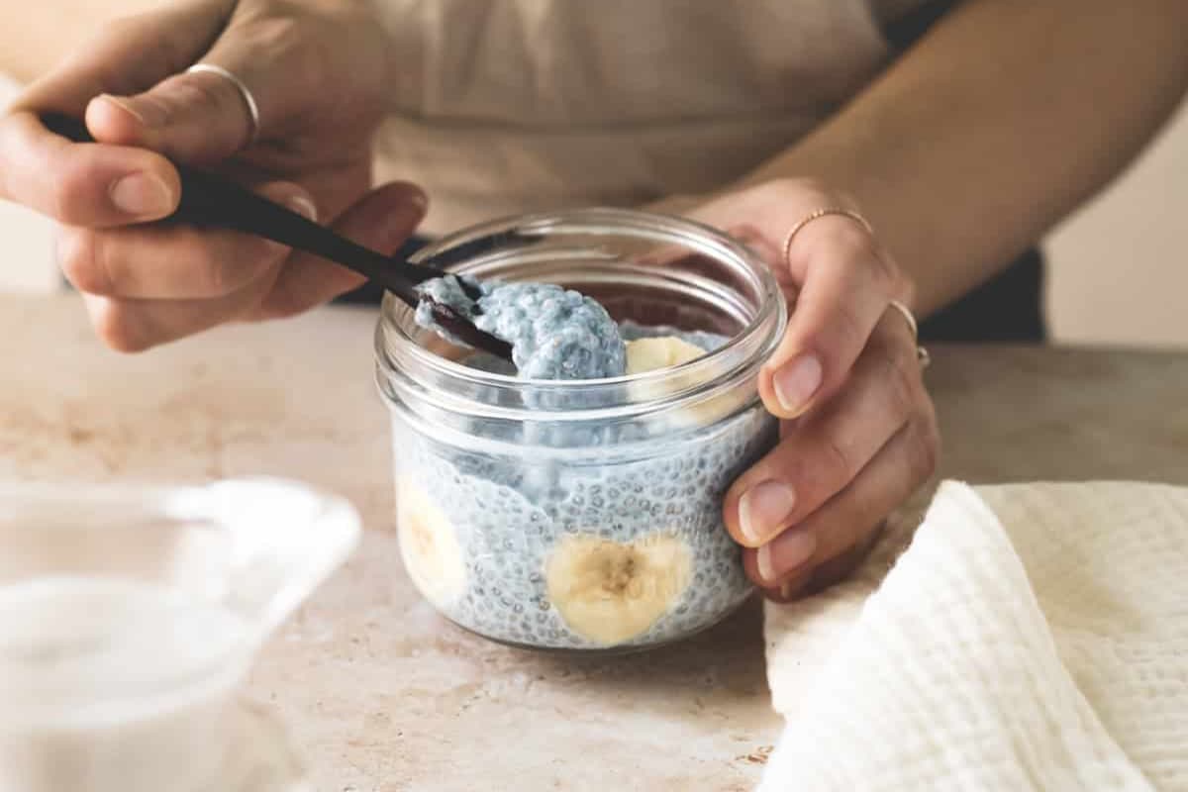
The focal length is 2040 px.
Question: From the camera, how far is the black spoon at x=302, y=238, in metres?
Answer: 0.452 m

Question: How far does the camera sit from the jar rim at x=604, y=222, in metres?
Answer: 0.482 m

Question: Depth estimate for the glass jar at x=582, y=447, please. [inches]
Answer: 16.3 in

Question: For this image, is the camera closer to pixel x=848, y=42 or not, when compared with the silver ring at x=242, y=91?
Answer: no

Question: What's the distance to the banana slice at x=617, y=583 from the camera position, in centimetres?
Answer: 42.8 cm

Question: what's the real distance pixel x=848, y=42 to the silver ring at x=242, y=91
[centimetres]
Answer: 17.6 cm

